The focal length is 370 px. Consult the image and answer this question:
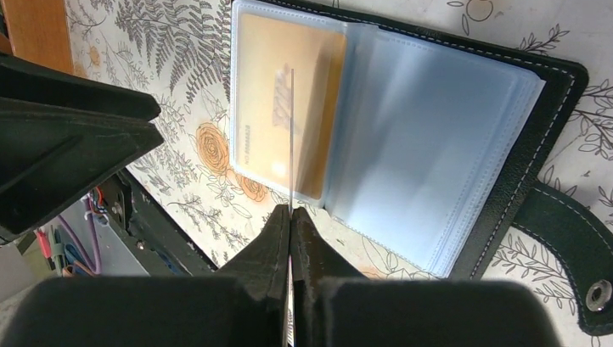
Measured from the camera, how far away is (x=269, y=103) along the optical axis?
0.183 meters

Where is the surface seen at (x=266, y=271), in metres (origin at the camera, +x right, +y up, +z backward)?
(-0.009, -0.021, -0.080)

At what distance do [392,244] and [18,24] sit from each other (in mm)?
366

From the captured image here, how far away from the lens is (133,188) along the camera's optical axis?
37.7 centimetres

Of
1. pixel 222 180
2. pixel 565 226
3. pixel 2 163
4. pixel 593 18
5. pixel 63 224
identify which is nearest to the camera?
pixel 593 18

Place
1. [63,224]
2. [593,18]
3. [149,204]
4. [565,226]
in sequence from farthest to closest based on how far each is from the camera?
[63,224] → [149,204] → [565,226] → [593,18]

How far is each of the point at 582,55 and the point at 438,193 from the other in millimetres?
70

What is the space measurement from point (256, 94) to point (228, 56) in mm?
46

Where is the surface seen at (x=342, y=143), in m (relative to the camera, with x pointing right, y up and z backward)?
(0.017, 0.015, -0.180)

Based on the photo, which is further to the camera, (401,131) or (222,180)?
(222,180)

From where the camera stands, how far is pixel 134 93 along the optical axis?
19.9 centimetres

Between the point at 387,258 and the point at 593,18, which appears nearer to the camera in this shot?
the point at 593,18

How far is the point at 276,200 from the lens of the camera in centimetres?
23.5

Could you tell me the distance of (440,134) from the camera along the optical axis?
0.490ft

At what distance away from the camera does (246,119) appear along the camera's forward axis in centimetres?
19.6

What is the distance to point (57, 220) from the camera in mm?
637

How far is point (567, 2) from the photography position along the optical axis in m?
0.112

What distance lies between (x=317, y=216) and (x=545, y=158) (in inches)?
4.72

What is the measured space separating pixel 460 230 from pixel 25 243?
2727 millimetres

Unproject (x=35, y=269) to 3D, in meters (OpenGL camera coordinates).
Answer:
(-1.607, -0.569, -2.106)

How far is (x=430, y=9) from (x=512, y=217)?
0.275 ft

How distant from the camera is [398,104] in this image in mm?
155
